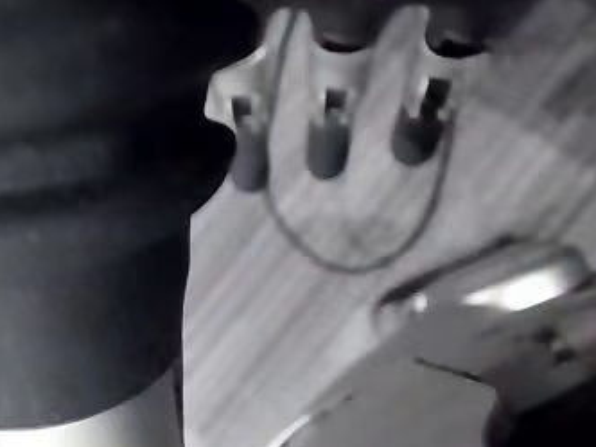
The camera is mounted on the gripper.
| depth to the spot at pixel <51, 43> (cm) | 5 |
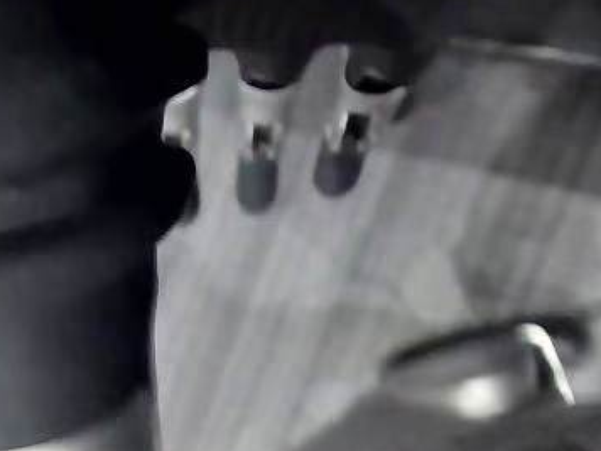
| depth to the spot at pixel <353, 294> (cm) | 62 |
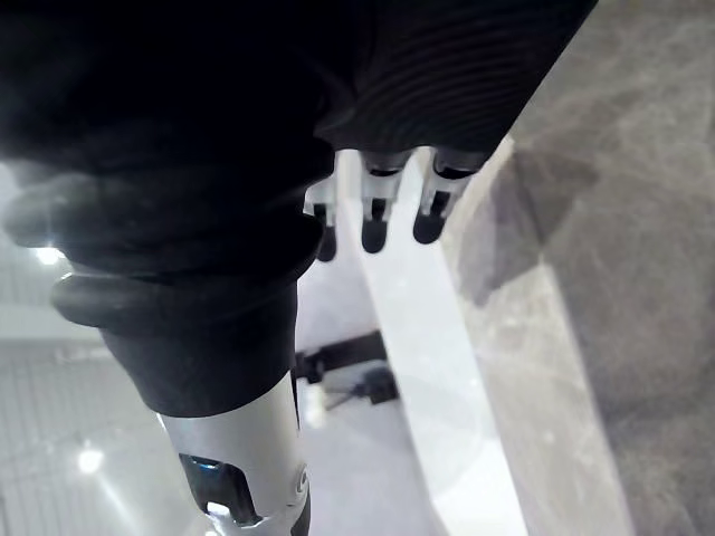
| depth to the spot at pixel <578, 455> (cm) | 13 |
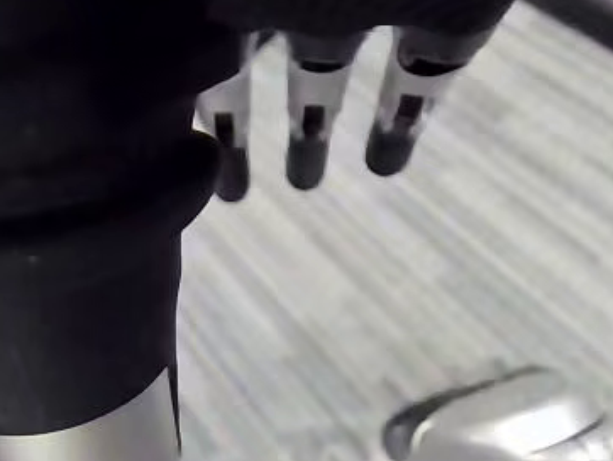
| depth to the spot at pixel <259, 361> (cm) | 66 |
